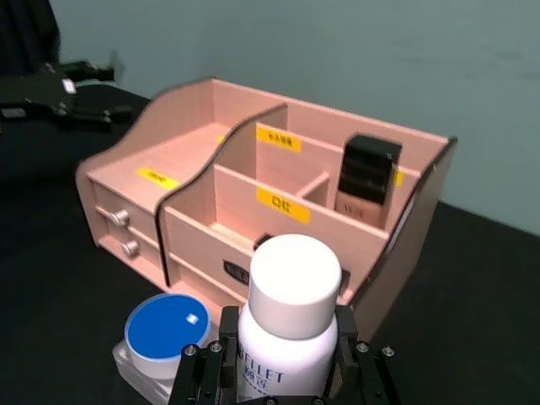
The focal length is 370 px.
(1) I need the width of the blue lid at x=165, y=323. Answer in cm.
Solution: 5.3
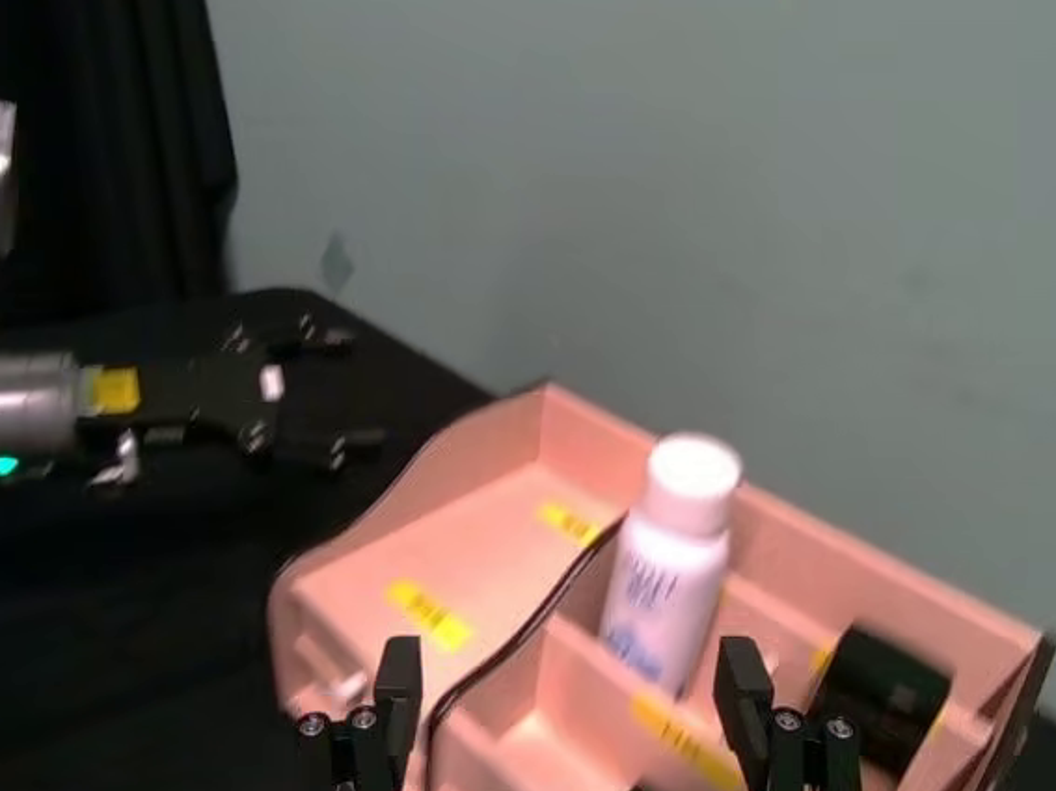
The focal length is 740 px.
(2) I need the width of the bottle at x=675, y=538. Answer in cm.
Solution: 4.3
